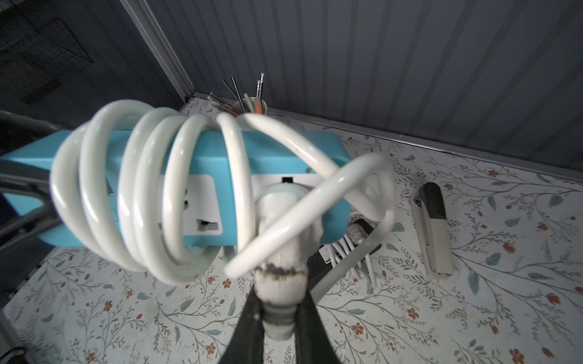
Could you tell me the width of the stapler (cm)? 4.9 centimeters.
